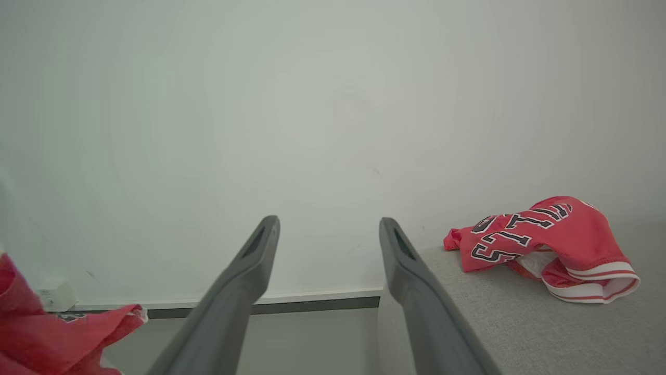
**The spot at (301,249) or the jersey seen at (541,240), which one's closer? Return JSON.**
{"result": "jersey seen at (541,240)"}

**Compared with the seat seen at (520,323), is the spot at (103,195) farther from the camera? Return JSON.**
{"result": true}

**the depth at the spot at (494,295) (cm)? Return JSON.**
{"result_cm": 32.2}

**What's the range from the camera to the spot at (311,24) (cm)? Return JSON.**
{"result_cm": 54.2}

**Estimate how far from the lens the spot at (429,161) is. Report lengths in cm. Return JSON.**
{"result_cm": 63.9}

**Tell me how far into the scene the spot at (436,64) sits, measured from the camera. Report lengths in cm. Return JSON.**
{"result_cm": 56.3}

